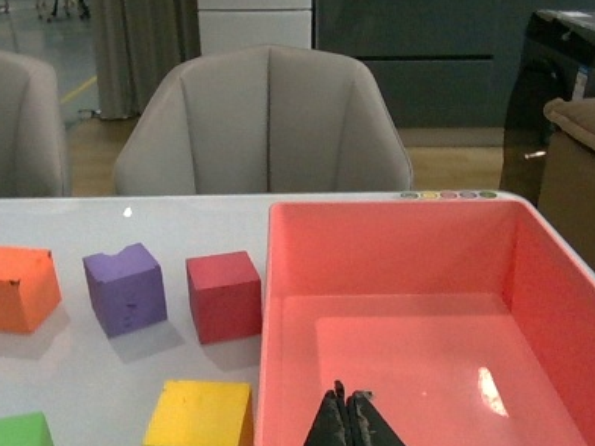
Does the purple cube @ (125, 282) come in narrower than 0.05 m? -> no
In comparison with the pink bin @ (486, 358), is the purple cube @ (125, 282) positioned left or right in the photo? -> left
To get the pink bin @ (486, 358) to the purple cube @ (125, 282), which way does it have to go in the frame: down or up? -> up
